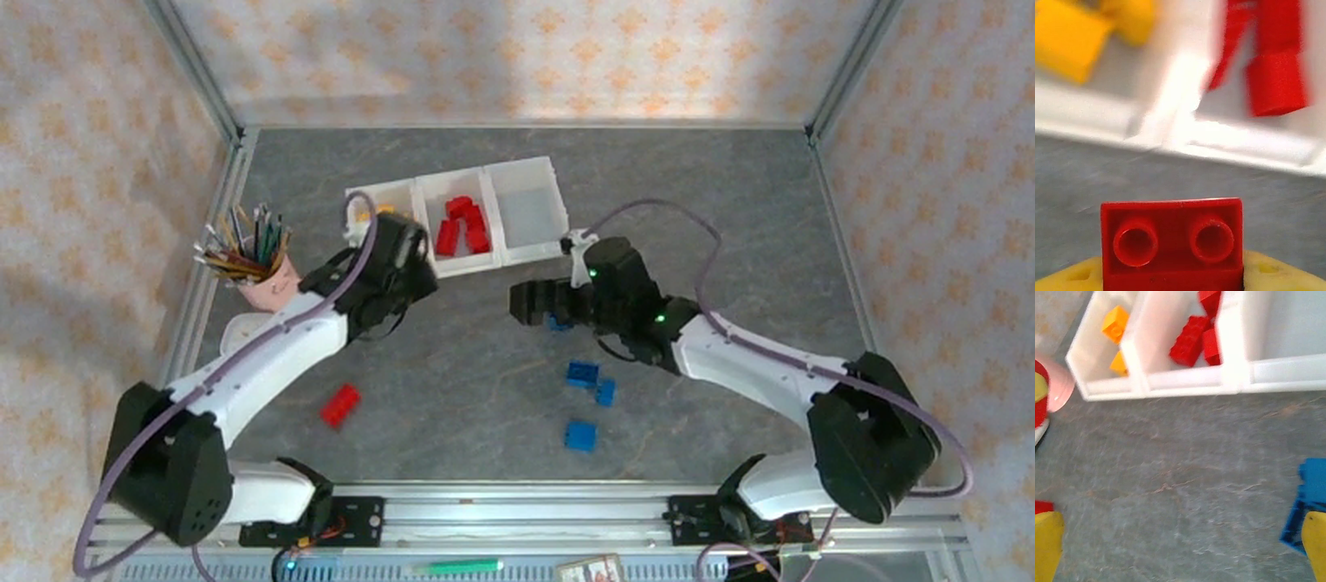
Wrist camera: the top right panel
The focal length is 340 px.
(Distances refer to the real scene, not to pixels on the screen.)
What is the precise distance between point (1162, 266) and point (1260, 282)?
21 millimetres

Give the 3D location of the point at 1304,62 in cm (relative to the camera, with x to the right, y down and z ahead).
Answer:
(9.3, -6.3, 26.0)

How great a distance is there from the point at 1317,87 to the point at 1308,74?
17 millimetres

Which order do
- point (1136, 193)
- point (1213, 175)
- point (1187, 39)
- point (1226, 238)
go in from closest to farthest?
point (1226, 238), point (1187, 39), point (1136, 193), point (1213, 175)

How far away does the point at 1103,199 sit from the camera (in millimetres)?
216

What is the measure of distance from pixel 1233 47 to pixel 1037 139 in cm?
14.3

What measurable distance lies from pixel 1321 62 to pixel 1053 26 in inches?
6.99

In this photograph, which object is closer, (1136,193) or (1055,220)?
(1055,220)

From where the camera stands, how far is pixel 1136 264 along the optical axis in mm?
73

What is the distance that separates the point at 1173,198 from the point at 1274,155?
0.238ft

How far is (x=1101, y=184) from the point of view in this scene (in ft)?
0.713

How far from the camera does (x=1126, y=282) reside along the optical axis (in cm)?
7.2

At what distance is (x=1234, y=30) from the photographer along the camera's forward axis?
0.242m

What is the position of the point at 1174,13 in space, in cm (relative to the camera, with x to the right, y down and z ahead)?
(-0.3, -6.5, 17.0)

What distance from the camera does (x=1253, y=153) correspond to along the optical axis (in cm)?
21.9

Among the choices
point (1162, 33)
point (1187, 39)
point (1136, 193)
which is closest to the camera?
point (1187, 39)

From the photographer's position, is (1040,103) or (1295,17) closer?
(1040,103)

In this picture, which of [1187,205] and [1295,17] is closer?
[1187,205]

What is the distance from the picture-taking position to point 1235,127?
0.204 m

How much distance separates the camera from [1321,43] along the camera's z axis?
24.5 centimetres

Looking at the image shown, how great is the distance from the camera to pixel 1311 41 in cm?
25.5

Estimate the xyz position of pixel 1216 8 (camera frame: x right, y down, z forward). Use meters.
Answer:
(0.018, -0.069, 0.173)

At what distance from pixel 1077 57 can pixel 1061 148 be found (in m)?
0.058
